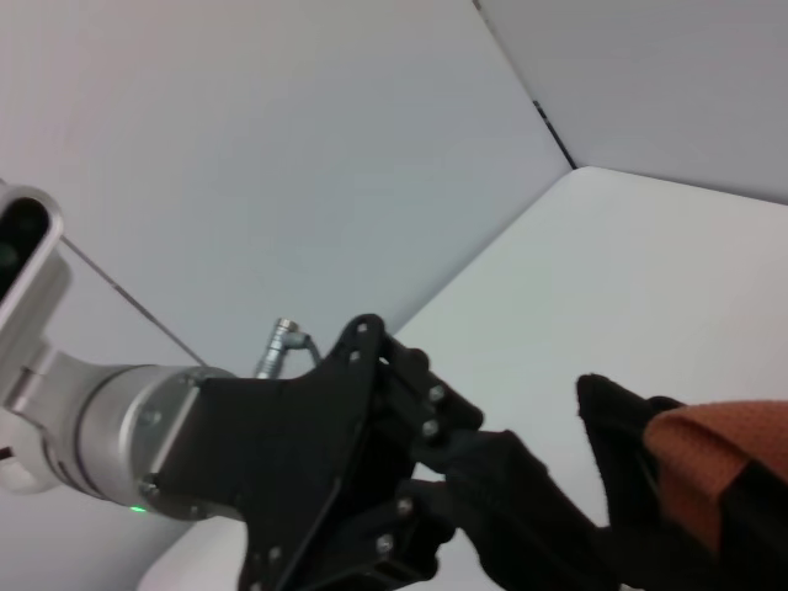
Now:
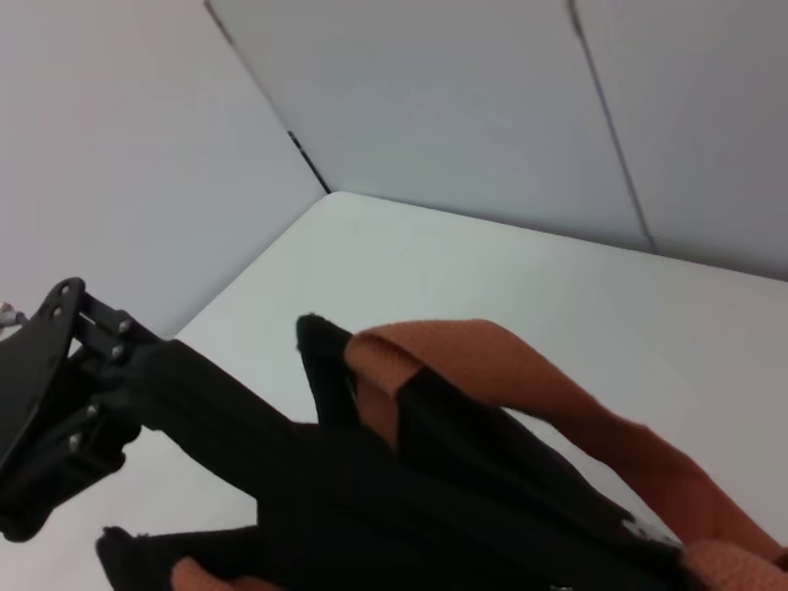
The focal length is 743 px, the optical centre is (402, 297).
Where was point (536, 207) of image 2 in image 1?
out of view
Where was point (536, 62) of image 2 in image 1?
out of view
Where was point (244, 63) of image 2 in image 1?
[492, 30]
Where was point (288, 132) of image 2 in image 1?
[533, 101]
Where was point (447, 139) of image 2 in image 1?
[736, 105]
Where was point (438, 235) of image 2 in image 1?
[713, 218]
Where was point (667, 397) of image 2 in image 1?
out of view
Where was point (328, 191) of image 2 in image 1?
[574, 166]
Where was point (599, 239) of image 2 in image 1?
out of view
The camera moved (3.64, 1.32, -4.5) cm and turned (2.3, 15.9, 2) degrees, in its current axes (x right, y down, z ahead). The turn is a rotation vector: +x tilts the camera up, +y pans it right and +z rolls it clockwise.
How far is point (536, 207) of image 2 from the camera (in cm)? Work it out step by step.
Same point in image 1: out of view, so can't triangulate
Depth by eye ≈ 59.8 cm
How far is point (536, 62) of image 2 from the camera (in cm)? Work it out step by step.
Same point in image 1: out of view, so can't triangulate
Depth by eye ≈ 47.6 cm
